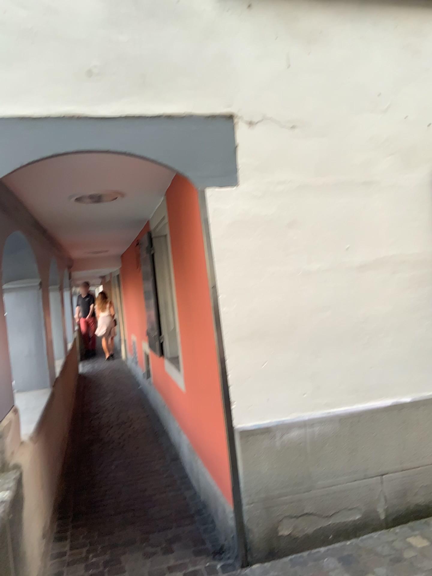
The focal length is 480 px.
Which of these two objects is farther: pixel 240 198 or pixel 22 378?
pixel 22 378

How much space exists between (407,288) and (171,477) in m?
2.30

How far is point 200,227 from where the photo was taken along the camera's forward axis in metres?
2.55

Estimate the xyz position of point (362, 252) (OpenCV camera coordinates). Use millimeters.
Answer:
(827, -195, 2738)

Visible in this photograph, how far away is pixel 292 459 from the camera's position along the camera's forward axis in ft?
8.39

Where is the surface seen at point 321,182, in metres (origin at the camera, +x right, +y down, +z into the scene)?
(0.59, -0.58, 2.69)

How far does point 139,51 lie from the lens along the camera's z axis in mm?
2449

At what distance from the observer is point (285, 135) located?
8.66ft

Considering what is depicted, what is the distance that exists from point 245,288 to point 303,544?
140 cm

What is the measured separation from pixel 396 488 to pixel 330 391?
678 mm

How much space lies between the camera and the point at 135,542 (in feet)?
9.19

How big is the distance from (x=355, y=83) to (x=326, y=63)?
0.67 feet

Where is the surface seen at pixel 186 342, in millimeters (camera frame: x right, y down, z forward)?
(-192, 354, 3061)

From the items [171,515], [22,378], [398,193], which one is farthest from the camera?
[22,378]

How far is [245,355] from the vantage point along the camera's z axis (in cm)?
255

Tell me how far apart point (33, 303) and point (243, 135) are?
105 inches

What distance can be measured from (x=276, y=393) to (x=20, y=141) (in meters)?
1.82

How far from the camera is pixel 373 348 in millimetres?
2736

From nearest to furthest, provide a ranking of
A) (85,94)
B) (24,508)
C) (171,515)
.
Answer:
(24,508) < (85,94) < (171,515)

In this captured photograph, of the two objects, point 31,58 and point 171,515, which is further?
point 171,515

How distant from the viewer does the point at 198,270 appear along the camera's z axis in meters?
2.64

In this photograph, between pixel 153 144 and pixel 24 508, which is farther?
pixel 153 144

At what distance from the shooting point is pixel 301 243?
2.65 m
